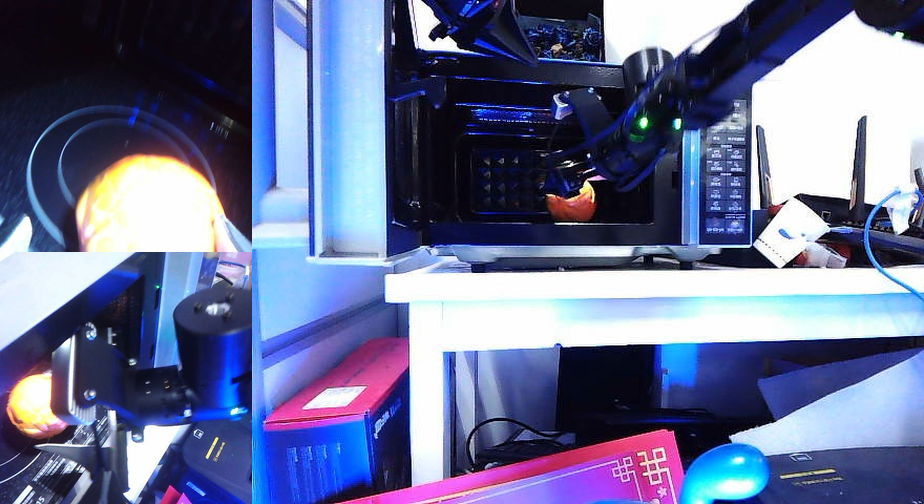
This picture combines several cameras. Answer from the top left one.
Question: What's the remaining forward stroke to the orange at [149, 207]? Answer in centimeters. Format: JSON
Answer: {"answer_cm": 0.5}

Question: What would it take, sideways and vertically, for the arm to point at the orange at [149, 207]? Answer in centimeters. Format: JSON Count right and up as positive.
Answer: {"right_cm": 1.1, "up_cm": 0.0}

